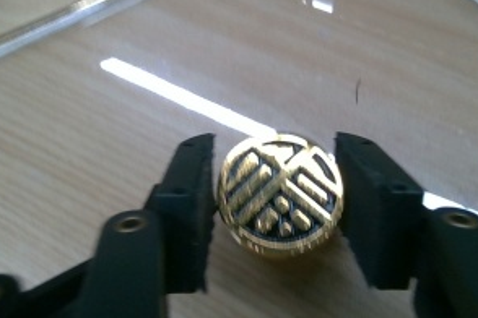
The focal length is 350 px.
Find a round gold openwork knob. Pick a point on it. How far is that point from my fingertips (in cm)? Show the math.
Where the fingertips would meet: at (272, 156), depth ≈ 11.2 cm
Round gold openwork knob: at (280, 189), depth ≈ 7.9 cm
Ahead = object depth - fingertip depth = 7.9 - 11.2 = -3.3 cm
Right of the fingertips ≈ -0.1 cm
Down from the fingertips ≈ 0.5 cm
Total distance = √(ahead² + right² + down²) = √((-3.3)² + (-0.1)² + 0.5²) = 3.3 cm
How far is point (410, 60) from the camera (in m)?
0.141
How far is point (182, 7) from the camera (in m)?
0.159
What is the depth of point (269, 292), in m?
0.107
